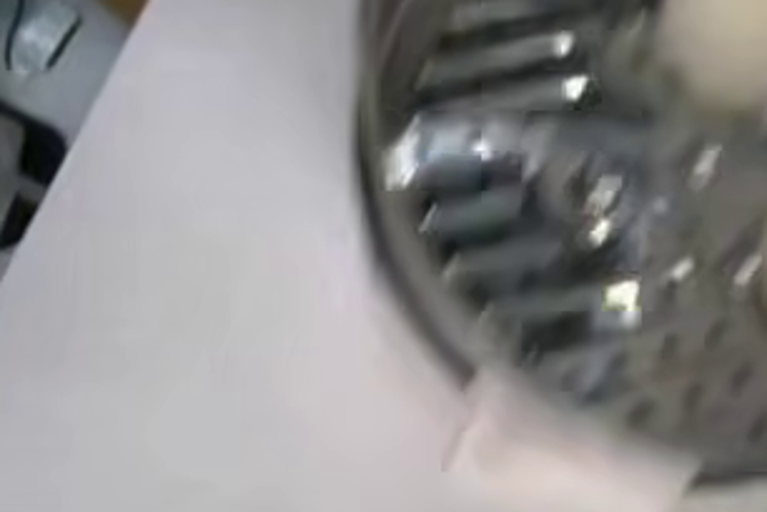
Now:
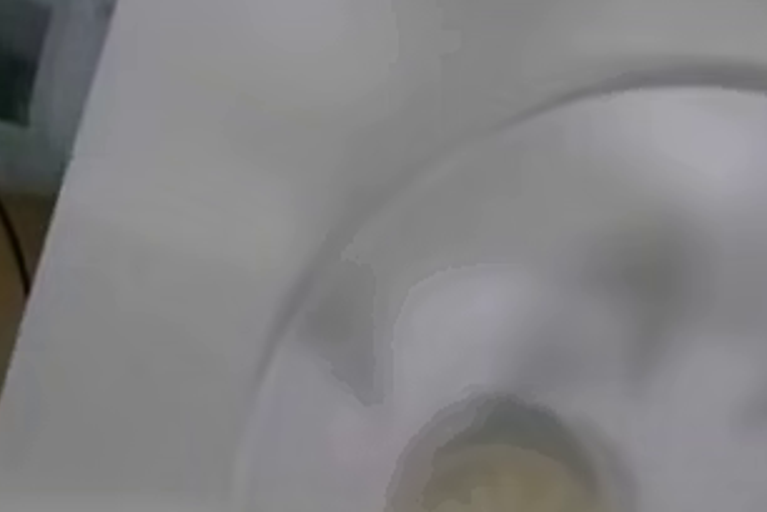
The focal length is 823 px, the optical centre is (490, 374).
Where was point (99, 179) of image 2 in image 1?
out of view
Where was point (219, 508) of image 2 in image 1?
out of view
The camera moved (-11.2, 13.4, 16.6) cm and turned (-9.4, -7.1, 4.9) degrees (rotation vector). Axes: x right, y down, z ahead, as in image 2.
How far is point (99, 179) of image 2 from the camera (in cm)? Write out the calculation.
Match in image 1: out of view, so can't triangulate
Depth ≈ 30.3 cm
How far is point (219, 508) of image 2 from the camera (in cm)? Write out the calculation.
Match in image 1: out of view, so can't triangulate
Depth ≈ 29.9 cm
